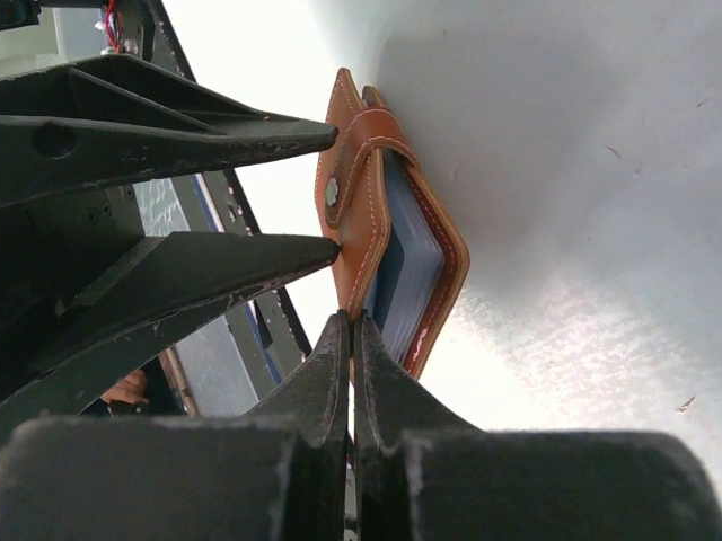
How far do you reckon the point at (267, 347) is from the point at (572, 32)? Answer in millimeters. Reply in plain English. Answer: Taking depth into account, the point at (267, 347) and the point at (572, 32) are 303 mm apart.
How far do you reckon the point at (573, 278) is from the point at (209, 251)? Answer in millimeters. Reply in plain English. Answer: Taking depth into account, the point at (573, 278) and the point at (209, 251) are 120 mm apart.
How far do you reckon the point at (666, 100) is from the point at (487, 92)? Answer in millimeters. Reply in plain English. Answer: Taking depth into account, the point at (666, 100) and the point at (487, 92) are 54 mm apart.
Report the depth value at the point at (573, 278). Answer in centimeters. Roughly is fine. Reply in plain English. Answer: The point at (573, 278) appears at a camera distance of 15 cm.
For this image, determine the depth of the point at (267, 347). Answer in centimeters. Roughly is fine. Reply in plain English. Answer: Looking through the camera, the point at (267, 347) is about 37 cm away.
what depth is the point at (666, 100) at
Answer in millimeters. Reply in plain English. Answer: Measured from the camera, the point at (666, 100) is 115 mm away.
